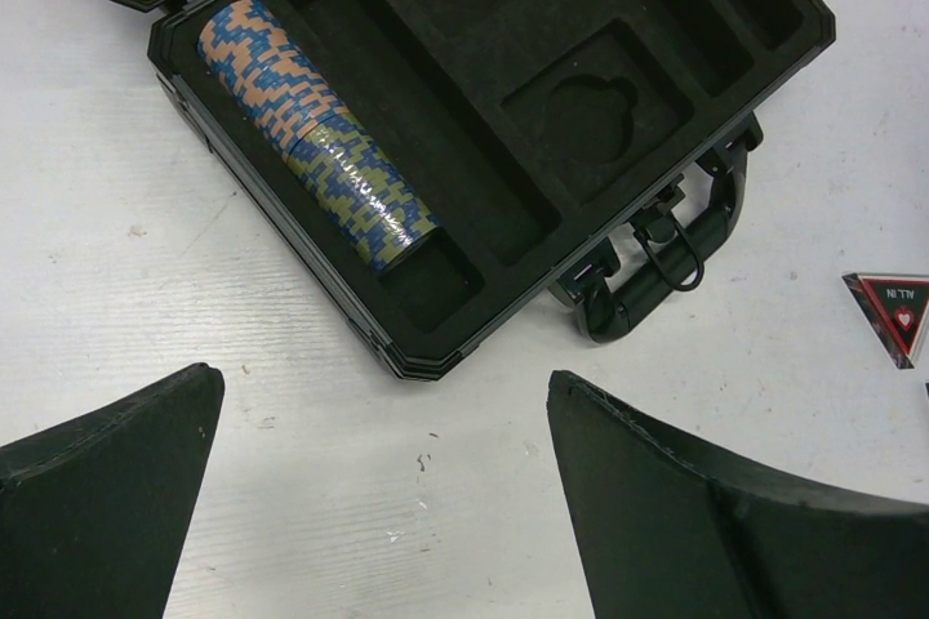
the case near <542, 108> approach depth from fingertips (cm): 18.9
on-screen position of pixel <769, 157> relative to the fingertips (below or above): above
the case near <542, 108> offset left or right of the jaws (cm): right 7.8
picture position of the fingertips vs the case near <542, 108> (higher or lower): lower
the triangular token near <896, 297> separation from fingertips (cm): 39.2
